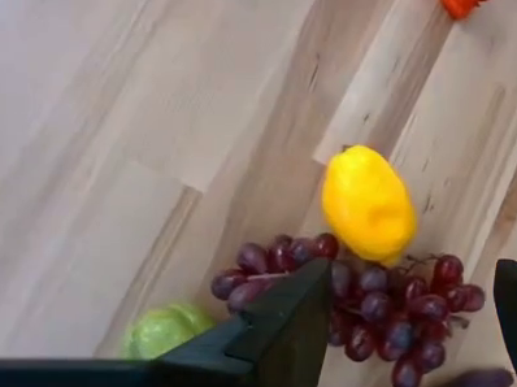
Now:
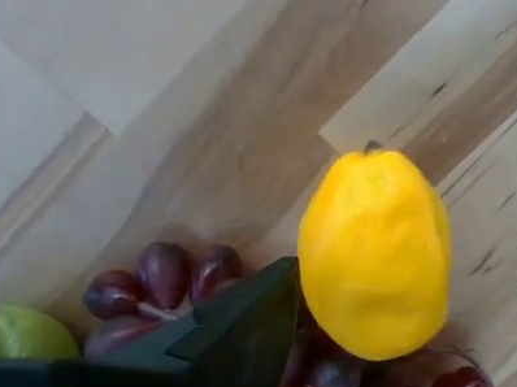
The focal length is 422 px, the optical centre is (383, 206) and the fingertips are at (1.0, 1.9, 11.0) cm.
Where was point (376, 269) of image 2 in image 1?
[373, 196]
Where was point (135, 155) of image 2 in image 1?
[217, 201]
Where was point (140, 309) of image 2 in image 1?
[249, 279]
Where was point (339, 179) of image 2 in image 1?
[338, 164]
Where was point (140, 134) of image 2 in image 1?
[217, 188]
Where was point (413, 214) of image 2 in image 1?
[380, 168]
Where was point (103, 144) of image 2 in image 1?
[198, 201]
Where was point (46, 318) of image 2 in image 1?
[195, 308]
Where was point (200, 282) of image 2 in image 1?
[279, 256]
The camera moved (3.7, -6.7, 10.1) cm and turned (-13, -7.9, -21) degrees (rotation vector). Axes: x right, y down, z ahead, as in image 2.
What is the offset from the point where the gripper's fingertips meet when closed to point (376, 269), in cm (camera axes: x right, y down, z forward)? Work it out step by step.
Match in image 1: (373, 196)
Lens distortion: small
With the camera's turn undone = (373, 196) rotated by (13, 7.9, 21) degrees = (453, 107)
Disparity in y = 107 - 269 = -162 px
Pixels from centre = 107 - 206 = -99 px
Depth = (focal length * move down - pixels from centre * move ahead) / disparity = (422 * (-6.7) - (-99) * 10.1) / (-162) = (-2827.4 - (-999.9)) / (-162) = -1827.5 / (-162) = 11.3 cm
Right of the camera = (x - centre x) * depth / focal length = (376 - 383) * 11.3 / 422 = -0.2 cm
Down from the camera = (y - centre y) * depth / focal length = (269 - 206) * 11.3 / 422 = 1.7 cm
Offset = (right, down, depth) - fingertips = (-0.2, 1.7, 11.3) - (1.0, 1.9, 11.0) = (-1.2, -0.2, 0.3) cm
If I closed now, would that point be between the fingertips? yes
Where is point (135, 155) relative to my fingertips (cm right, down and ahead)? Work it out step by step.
Match in image 1: (217, 201)
Lens distortion: small
With the camera's turn undone = (217, 201) rotated by (13, 7.9, 21) degrees = (305, 58)
Disparity in x = 305 - 135 = 170 px
Pixels from centre = 305 - 383 = -78 px
Depth = (focal length * move right - pixels from centre * move ahead) / disparity = (422 * 3.7 - (-78) * 10.1) / 170 = (1561.4 - (-787.8)) / 170 = 2349.2 / 170 = 13.8 cm
Right of the camera = (x - centre x) * depth / focal length = (135 - 383) * 13.8 / 422 = -8.1 cm
Down from the camera = (y - centre y) * depth / focal length = (155 - 206) * 13.8 / 422 = -1.7 cm
Offset = (right, down, depth) - fingertips = (-8.1, -1.7, 13.8) - (1.0, 1.9, 11.0) = (-9.1, -3.6, 2.8) cm
If I closed now, would that point be between the fingertips? no
